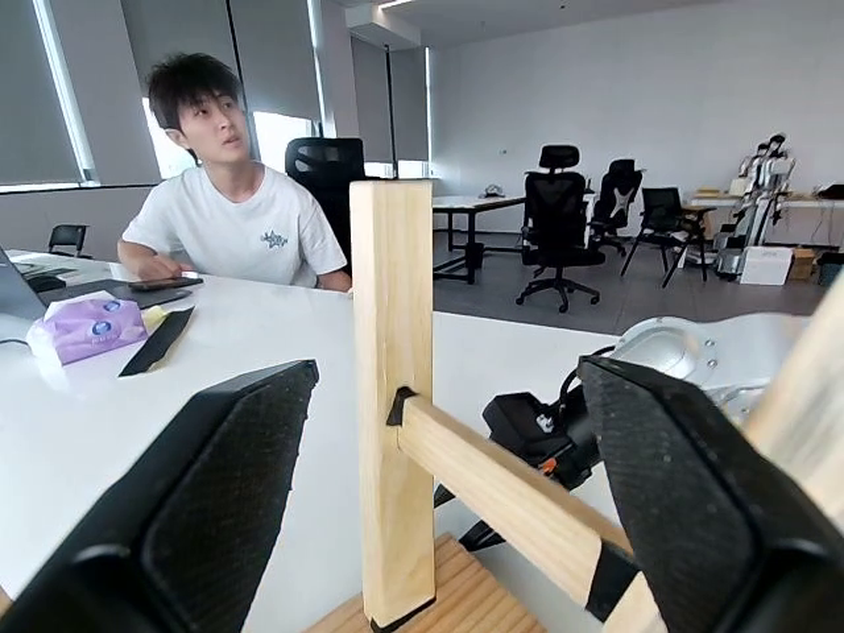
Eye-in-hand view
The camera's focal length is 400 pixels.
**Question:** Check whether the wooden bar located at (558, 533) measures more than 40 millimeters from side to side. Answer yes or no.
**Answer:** No.

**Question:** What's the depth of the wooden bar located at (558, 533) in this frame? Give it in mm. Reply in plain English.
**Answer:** About 139 millimeters.

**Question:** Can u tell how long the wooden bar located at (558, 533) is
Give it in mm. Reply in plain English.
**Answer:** Around 93 millimeters long.

